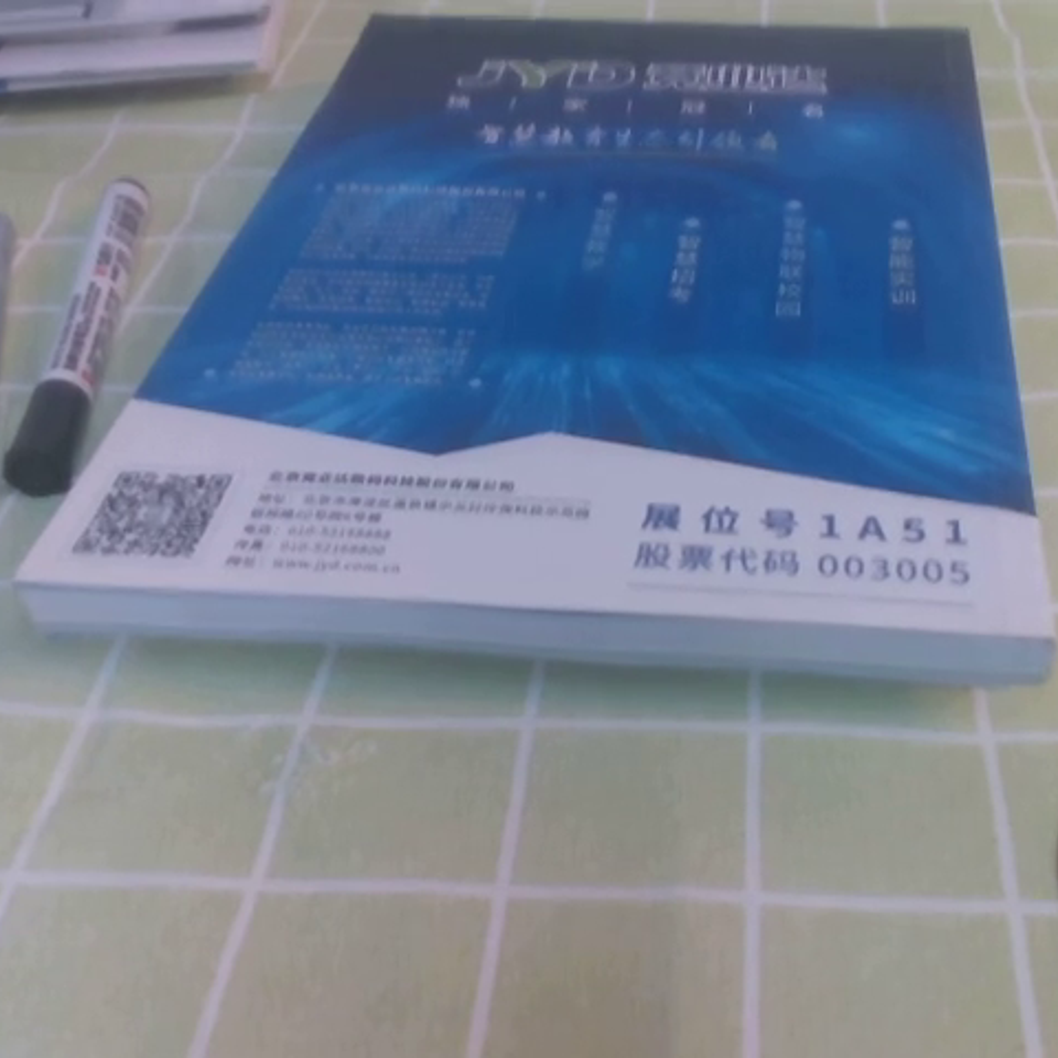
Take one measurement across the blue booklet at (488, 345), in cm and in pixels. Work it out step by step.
Real span: about 21.0 cm
Endpoints: (169, 338), (1013, 358)
Span in the image = sqrt((1013 - 169)^2 + (358 - 338)^2) = 844 px
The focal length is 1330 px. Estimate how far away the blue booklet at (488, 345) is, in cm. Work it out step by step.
Distance from the camera = focal length * real span / span in the image = 1330 * 21.0 / 844 = 33.1 cm
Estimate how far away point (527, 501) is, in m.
0.291
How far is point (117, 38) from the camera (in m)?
0.506
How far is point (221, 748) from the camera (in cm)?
28.3
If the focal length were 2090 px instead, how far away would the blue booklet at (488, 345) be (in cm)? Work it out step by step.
Distance from the camera = focal length * real span / span in the image = 2090 * 21.0 / 844 = 52.0 cm
